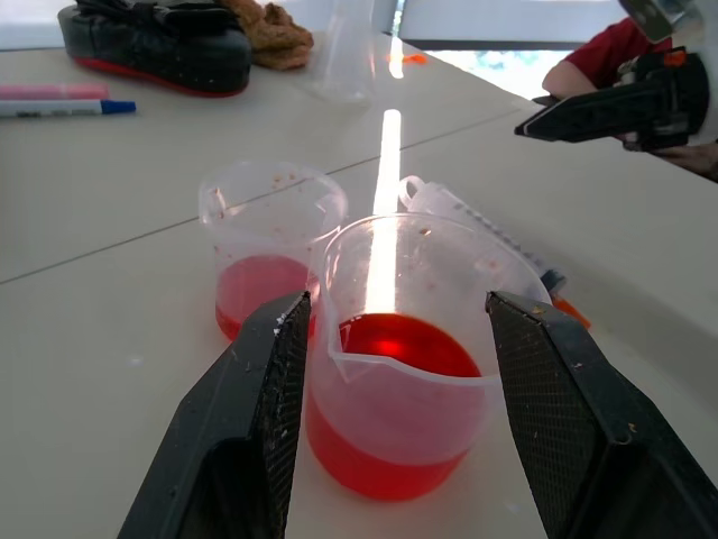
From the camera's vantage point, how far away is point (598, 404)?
61 mm

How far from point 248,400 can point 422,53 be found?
2.937 feet

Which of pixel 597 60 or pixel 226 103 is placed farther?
pixel 597 60

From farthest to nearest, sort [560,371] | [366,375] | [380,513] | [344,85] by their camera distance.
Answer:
[344,85] → [380,513] → [366,375] → [560,371]

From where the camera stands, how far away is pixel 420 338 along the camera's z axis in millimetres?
240

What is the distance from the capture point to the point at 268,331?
0.07 m

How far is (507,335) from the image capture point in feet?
0.31

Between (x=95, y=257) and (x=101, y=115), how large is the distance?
0.23 m

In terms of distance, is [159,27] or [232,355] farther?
[159,27]

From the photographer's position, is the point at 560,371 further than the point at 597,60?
No

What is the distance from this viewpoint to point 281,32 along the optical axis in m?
0.64

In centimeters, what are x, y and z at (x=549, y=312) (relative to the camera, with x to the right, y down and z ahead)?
(3.5, 0.7, 8.1)

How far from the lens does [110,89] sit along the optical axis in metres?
0.49

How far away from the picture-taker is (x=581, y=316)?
339 millimetres

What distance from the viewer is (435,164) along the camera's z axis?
49.4cm

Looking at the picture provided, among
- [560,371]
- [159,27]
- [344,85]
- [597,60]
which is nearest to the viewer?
[560,371]

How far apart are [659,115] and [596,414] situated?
0.896 ft

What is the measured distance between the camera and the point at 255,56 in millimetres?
620

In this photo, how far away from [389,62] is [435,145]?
1.004 ft

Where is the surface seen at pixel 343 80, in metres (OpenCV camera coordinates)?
(-0.019, -0.249, 0.571)

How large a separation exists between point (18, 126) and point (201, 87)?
0.19 metres

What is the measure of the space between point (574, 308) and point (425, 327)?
6.59 inches

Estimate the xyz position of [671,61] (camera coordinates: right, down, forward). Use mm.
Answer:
(184, -125, 257)
